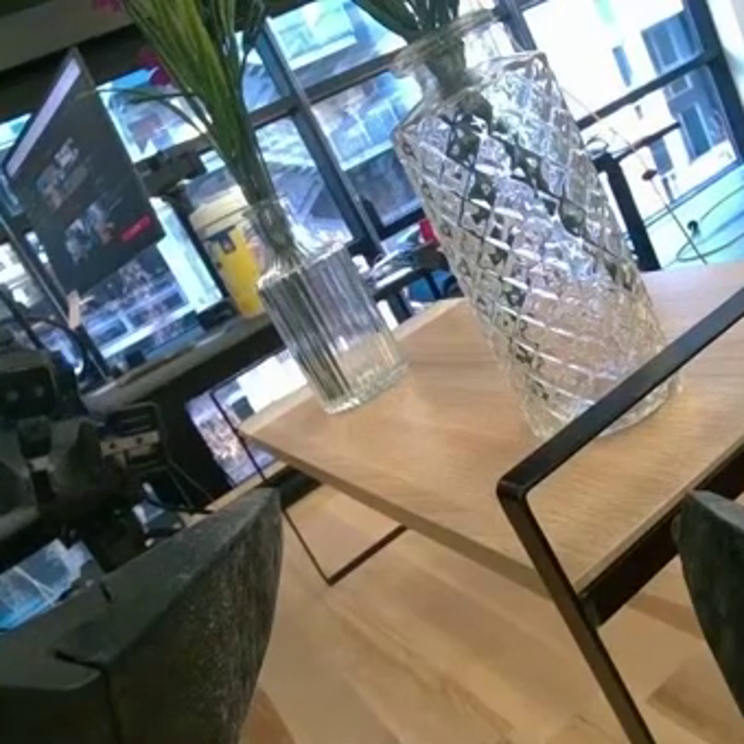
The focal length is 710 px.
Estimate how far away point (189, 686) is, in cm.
7.3
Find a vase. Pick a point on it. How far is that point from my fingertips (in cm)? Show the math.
Where the fingertips would meet: at (491, 515), depth ≈ 10.9 cm
Vase: at (491, 152), depth ≈ 22.2 cm
Forward = object depth - fingertip depth = 22.2 - 10.9 = 11.3 cm
Right of the fingertips ≈ 1.1 cm
Down from the fingertips ≈ -9.5 cm
Total distance = sqrt(forward^2 + right^2 + down^2) = sqrt(11.3^2 + 1.1^2 + (-9.5)^2) = 14.8 cm
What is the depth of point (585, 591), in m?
0.170
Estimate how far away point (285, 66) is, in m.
3.552
